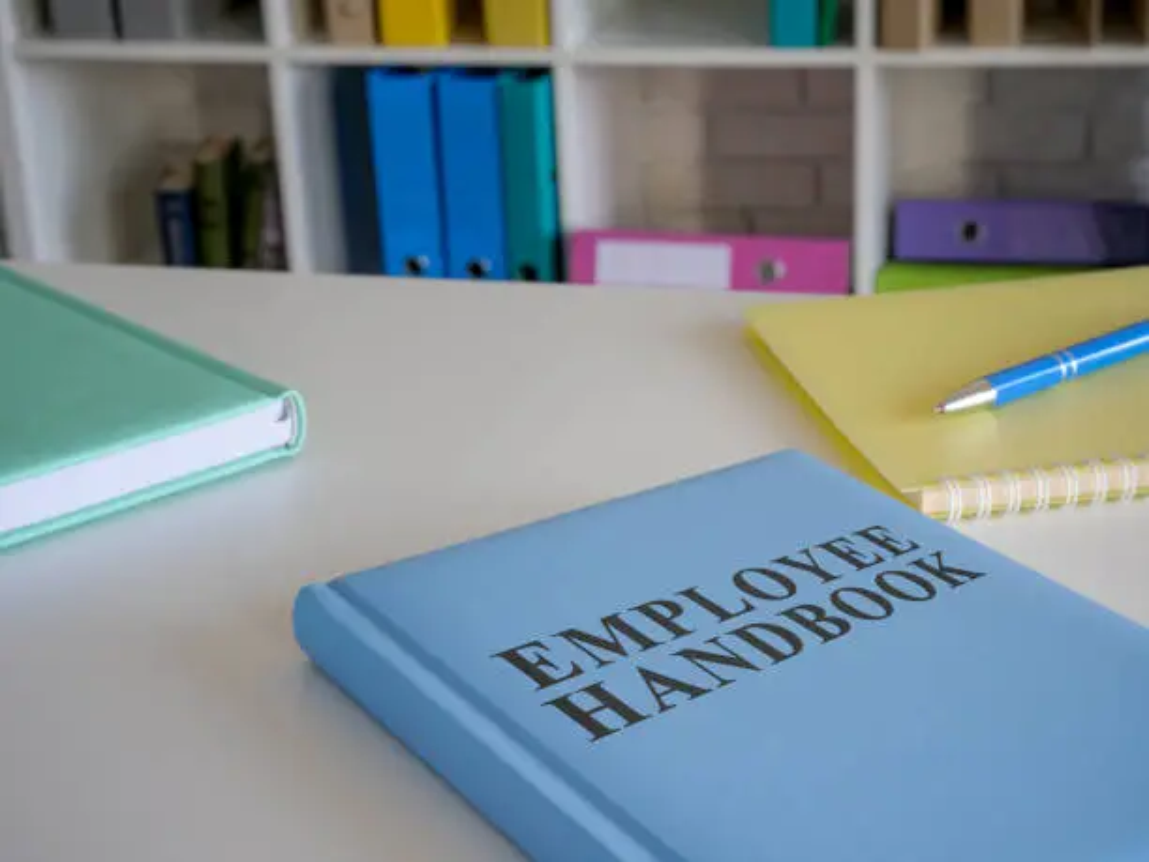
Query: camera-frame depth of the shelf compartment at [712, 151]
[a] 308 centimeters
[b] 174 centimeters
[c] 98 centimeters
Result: [a]
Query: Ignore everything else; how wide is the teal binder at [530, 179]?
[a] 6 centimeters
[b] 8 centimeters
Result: [a]
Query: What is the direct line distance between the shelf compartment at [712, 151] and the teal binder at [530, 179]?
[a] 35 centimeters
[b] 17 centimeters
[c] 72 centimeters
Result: [a]
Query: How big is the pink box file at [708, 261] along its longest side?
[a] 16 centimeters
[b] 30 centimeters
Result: [b]
